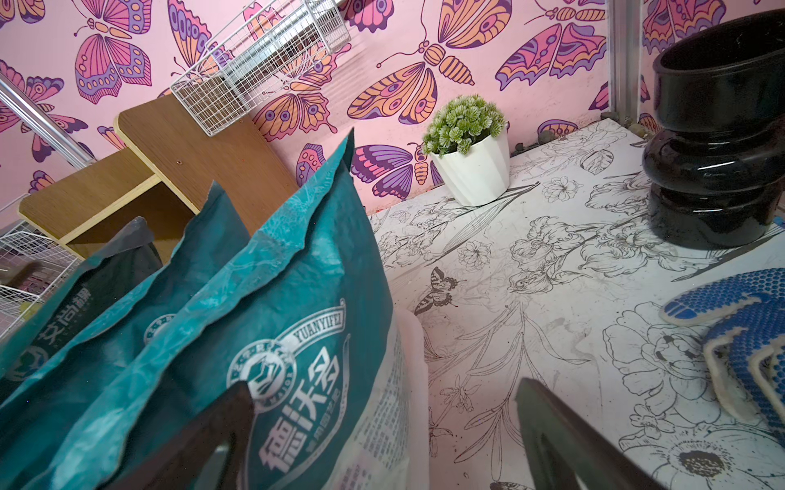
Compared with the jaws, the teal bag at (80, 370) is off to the left.
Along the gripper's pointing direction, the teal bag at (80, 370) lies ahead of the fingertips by 0.03 m.
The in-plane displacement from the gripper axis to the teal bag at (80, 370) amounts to 0.15 m to the left and 0.02 m down.
